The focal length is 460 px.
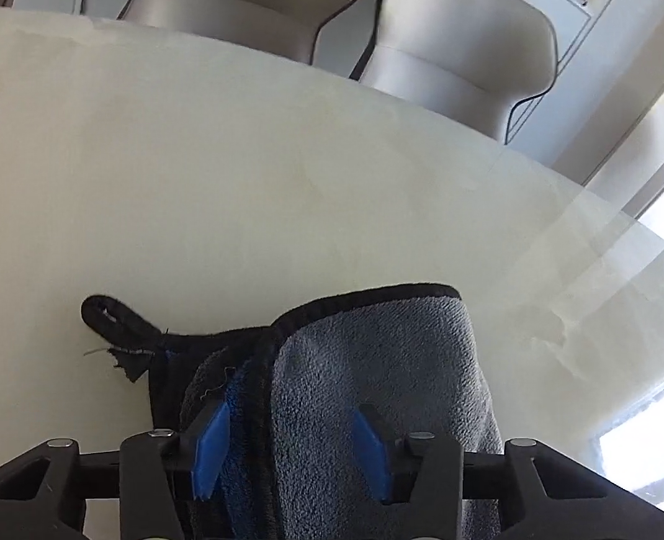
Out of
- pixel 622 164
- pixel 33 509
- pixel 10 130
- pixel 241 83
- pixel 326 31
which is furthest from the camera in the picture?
pixel 622 164

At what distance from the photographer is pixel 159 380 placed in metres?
0.162

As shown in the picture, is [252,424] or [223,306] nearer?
[252,424]

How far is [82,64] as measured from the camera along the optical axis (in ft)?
0.922

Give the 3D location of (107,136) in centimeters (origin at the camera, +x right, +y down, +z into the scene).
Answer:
(-12.9, -8.0, 24.3)

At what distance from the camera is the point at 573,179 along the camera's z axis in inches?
54.80

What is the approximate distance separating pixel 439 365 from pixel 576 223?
0.345 meters

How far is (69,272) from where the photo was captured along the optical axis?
181mm

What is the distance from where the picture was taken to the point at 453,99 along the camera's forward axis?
3.198 feet

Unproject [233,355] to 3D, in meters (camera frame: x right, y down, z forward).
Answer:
(-0.037, 0.032, 0.170)

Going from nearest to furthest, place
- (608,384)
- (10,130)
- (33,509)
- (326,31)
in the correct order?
(33,509)
(10,130)
(608,384)
(326,31)

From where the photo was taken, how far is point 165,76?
0.304m

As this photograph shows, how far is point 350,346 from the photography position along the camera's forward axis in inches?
6.79

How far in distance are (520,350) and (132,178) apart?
0.247m

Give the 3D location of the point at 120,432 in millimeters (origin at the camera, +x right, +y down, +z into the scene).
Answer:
(-77, 59, 150)

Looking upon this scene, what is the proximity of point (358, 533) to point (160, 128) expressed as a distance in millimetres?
245

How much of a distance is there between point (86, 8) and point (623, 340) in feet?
3.992

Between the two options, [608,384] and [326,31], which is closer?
[608,384]

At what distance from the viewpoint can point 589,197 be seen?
51.1 centimetres

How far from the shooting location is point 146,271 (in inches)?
7.81

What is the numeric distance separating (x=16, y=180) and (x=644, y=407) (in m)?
0.452

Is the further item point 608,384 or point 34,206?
point 608,384

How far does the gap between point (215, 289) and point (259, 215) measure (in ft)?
0.193
